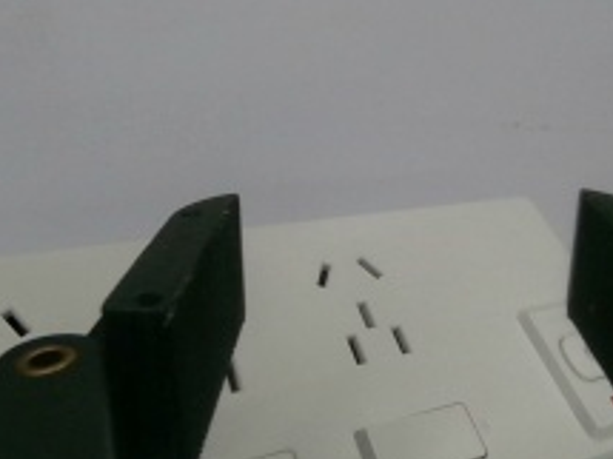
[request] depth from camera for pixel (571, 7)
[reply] The camera is 0.384 metres from pixel (571, 7).
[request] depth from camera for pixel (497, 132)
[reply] The camera is 0.271 metres from pixel (497, 132).
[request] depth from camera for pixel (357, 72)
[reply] The camera is 0.279 metres from pixel (357, 72).
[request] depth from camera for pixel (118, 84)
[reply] The camera is 0.239 metres from pixel (118, 84).
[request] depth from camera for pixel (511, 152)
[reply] The camera is 0.263 metres from pixel (511, 152).
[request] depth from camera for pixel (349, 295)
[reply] The camera is 0.164 metres from pixel (349, 295).
